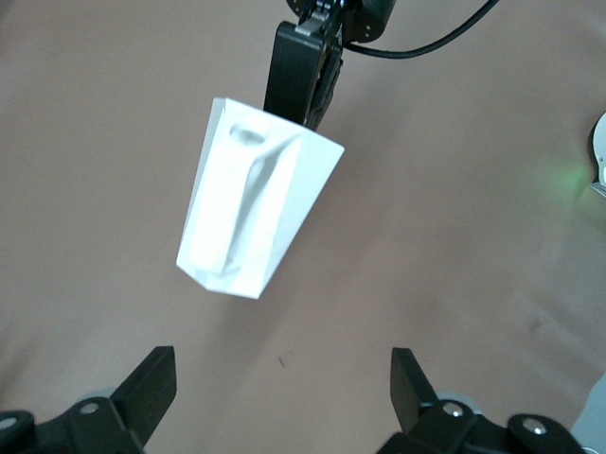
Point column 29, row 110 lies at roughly 55.3 cm from the camera.
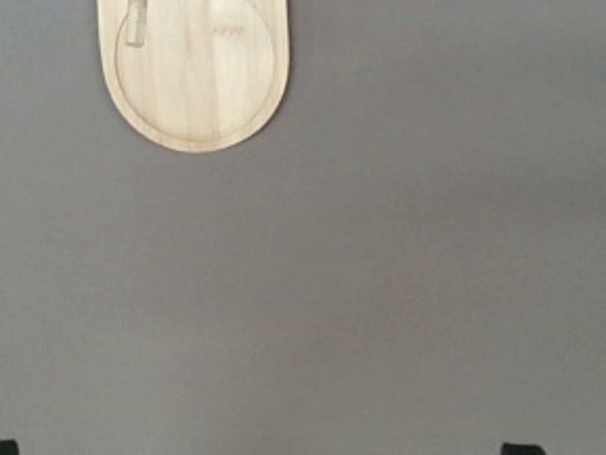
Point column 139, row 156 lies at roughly 62.4 cm from the camera.
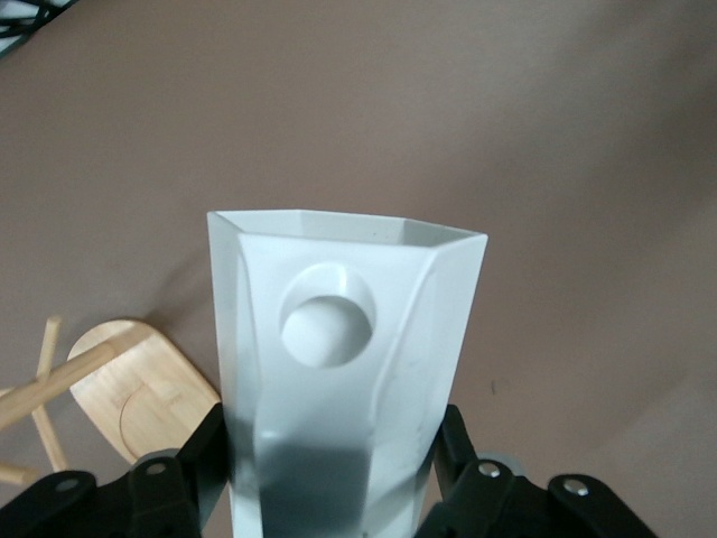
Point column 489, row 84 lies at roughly 54.3 cm from the camera.
